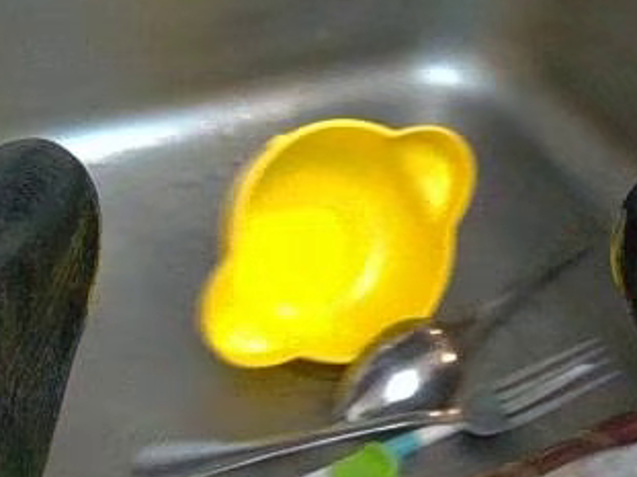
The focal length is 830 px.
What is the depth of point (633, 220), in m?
0.097
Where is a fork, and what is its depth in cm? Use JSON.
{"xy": [543, 385], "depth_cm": 36.5}
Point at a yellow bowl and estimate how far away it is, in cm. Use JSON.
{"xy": [328, 240], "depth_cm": 38.7}
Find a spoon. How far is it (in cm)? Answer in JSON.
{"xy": [390, 371], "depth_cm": 35.1}
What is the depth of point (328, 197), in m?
0.386
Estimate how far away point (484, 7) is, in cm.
48.5
